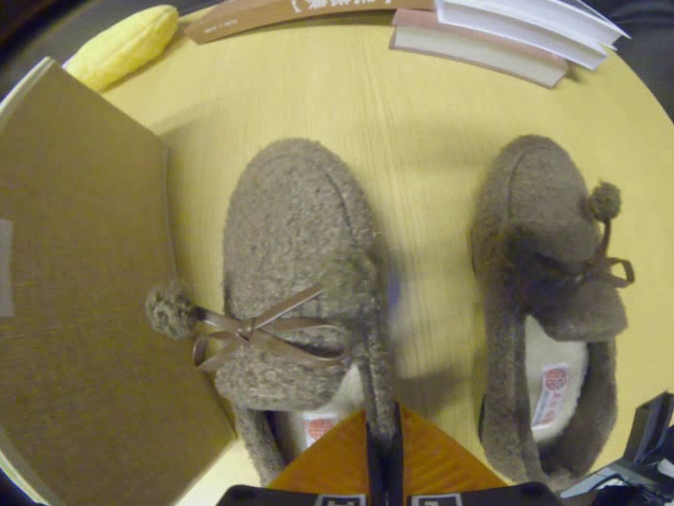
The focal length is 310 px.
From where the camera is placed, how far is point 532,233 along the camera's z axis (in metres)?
0.131

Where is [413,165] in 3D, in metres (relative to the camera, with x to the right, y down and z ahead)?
(0.051, -0.072, 0.208)

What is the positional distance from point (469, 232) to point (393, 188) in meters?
0.062

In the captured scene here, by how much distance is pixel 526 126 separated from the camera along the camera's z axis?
0.676ft

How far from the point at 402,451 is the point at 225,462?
194 millimetres

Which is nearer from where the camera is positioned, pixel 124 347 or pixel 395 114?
pixel 124 347

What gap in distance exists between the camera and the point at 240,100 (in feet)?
0.773

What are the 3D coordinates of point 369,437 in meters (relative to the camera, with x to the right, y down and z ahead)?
(0.010, 0.081, 0.100)

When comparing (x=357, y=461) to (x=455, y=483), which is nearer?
(x=455, y=483)

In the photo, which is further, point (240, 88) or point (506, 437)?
point (240, 88)

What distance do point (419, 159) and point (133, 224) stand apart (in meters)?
0.196

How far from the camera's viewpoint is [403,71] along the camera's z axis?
226mm

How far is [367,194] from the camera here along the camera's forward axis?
0.680 feet

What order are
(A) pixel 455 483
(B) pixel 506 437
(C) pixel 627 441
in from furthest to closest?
(C) pixel 627 441
(B) pixel 506 437
(A) pixel 455 483

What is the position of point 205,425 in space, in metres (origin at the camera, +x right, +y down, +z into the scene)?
(-0.089, 0.117, 0.155)

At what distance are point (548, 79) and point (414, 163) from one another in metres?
0.186

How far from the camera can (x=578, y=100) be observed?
0.677 feet

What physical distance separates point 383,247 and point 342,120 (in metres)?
0.117

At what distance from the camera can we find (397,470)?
7.5cm

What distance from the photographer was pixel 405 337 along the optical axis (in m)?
0.189

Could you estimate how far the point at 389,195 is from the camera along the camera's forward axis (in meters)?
0.206

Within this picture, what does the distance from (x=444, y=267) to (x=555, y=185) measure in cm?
9.3

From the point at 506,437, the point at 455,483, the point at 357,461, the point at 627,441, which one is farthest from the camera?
the point at 627,441
